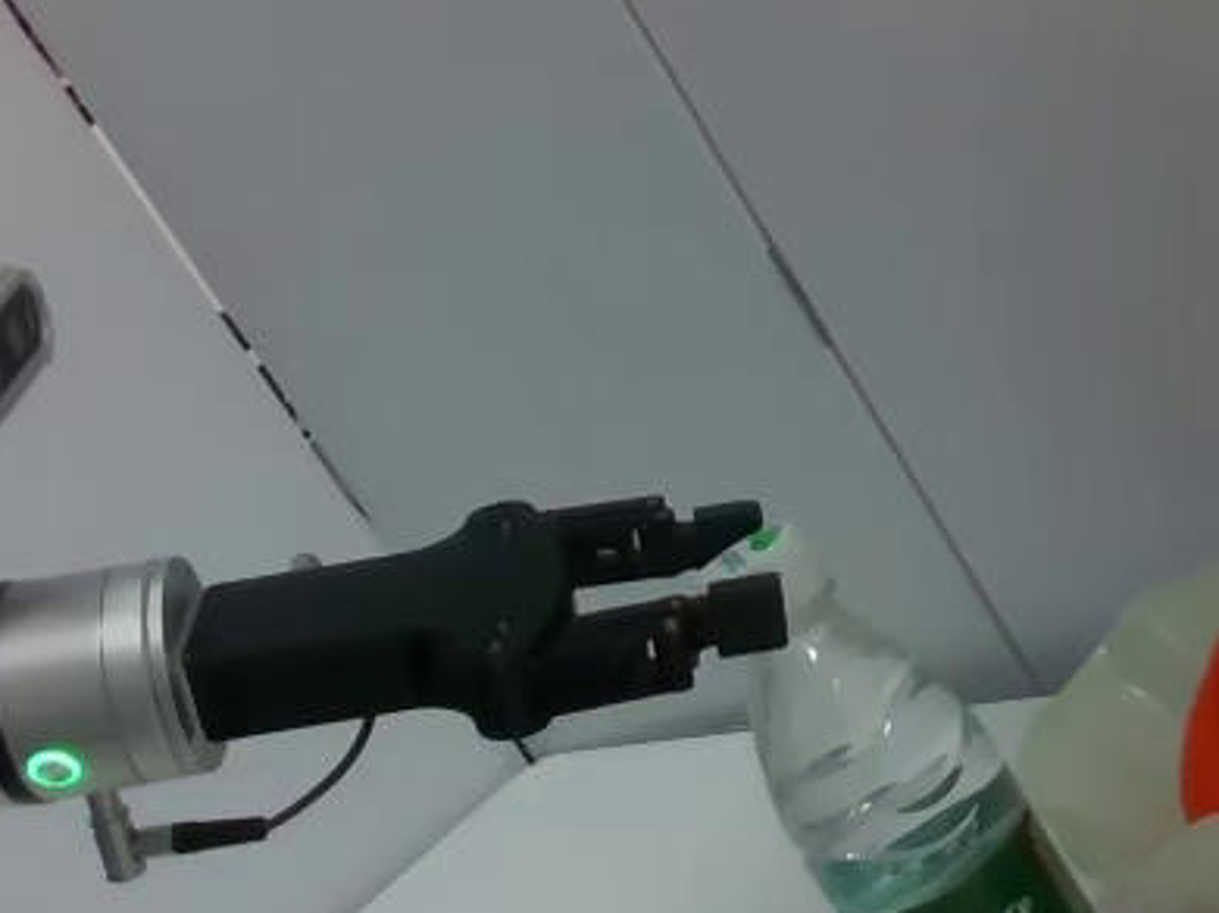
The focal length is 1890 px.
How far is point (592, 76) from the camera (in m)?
0.768
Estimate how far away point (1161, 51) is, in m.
0.601
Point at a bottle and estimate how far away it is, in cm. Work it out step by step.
Pixel: (907, 814)
Edges: (825, 891), (1013, 778)
Size in the image = √((1013 - 825)² + (891 - 778)²) = 219 px
Real size ≈ 5.7 cm
Distance from the camera = focal length × real size / size in the image = 1890 × 5.7 / 219 = 49.2 cm
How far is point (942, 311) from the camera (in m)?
0.723
